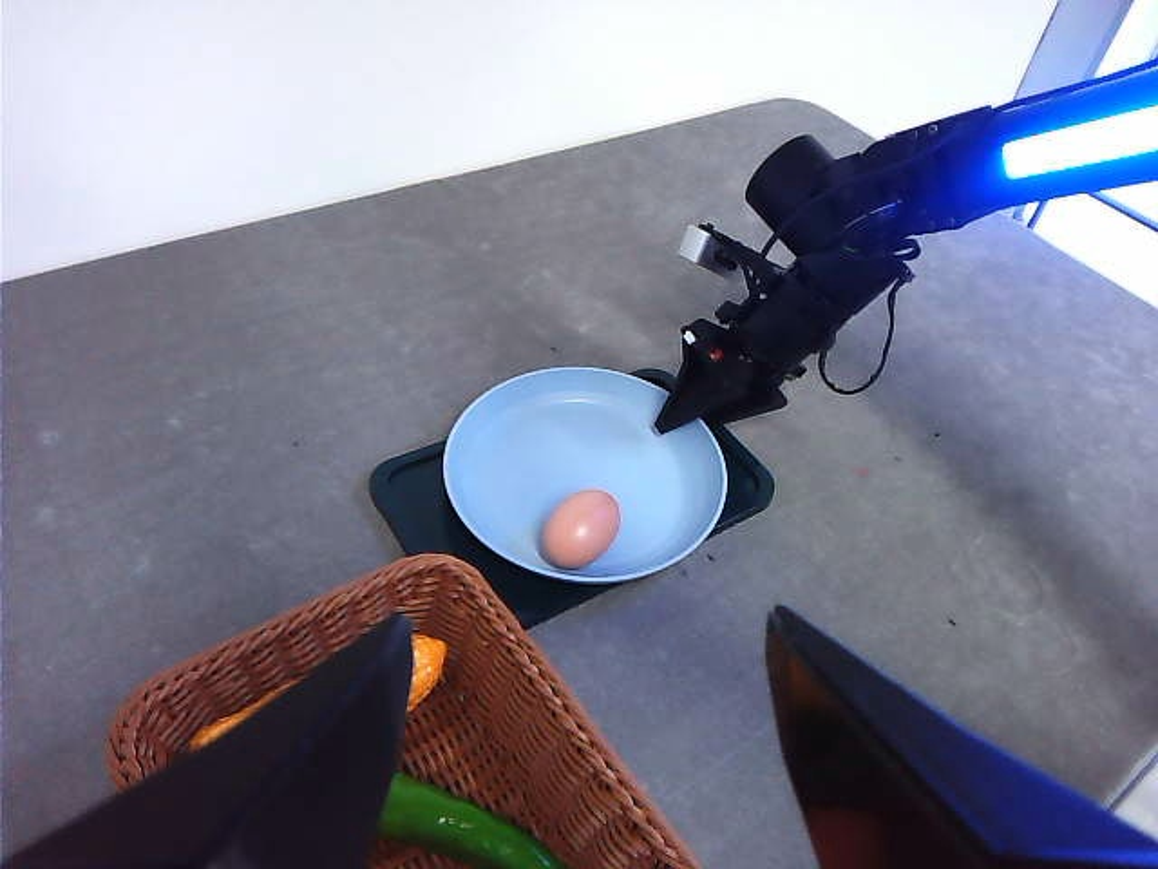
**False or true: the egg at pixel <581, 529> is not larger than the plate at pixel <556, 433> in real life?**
true

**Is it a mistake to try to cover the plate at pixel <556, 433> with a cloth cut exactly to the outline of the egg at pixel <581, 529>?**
yes

